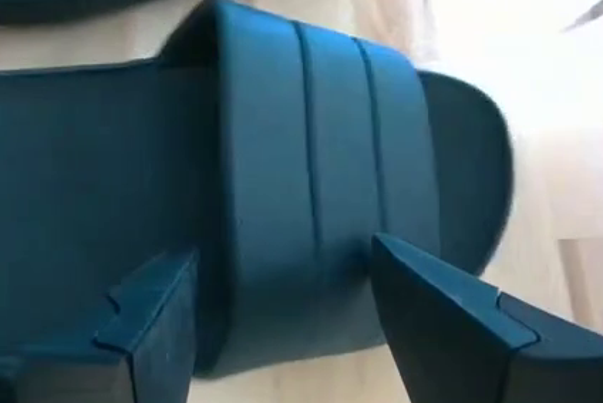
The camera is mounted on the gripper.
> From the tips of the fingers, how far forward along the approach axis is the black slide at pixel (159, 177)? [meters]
about 0.035m
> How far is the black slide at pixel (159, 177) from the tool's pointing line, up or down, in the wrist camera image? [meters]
up 0.006m
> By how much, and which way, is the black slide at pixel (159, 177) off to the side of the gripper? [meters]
left 0.039m
